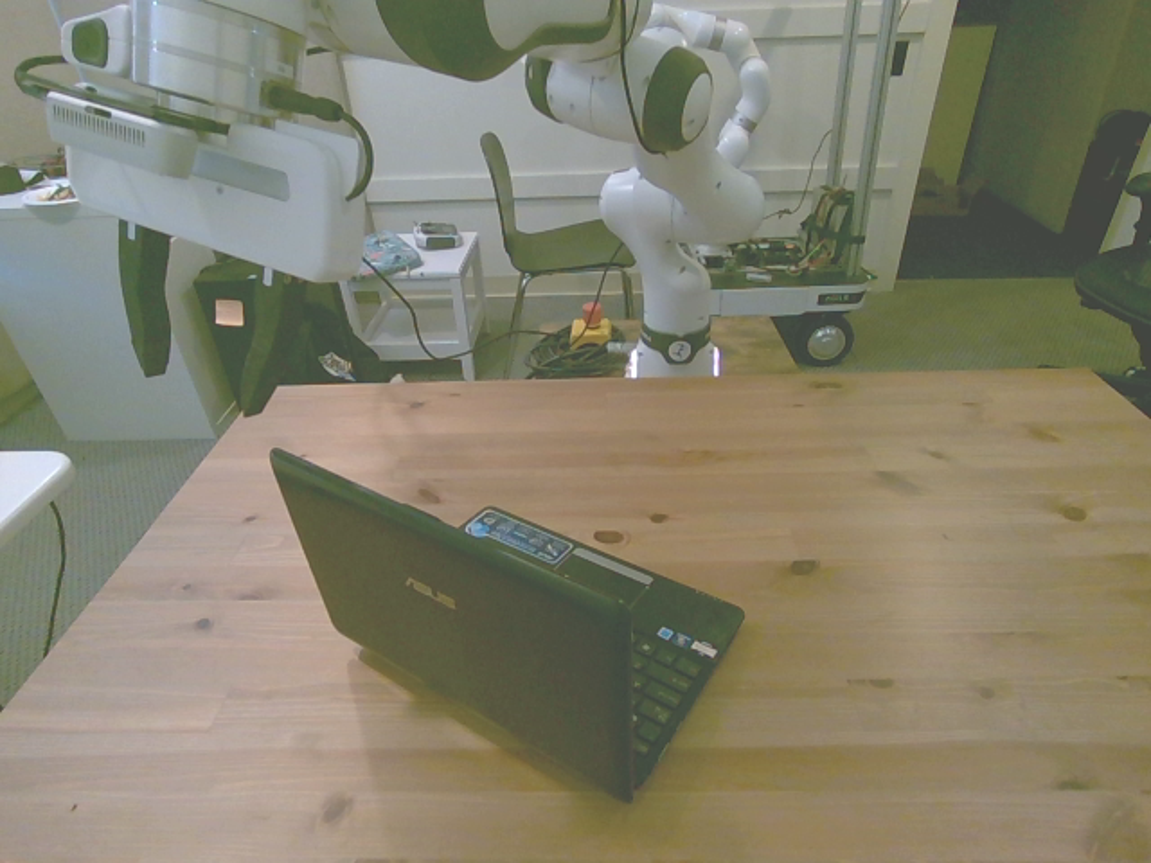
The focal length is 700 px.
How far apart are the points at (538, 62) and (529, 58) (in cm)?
1.7
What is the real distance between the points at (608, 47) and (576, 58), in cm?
3.6
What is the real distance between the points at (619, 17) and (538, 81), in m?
0.146
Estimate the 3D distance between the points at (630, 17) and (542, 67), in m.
0.127
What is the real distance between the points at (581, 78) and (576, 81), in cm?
0.8
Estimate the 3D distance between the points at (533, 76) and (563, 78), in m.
0.040
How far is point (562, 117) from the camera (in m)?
0.808
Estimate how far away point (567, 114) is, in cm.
79.1
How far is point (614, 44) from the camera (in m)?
0.722
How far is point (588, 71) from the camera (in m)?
0.736
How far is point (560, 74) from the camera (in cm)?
75.7
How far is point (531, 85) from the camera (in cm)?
78.5
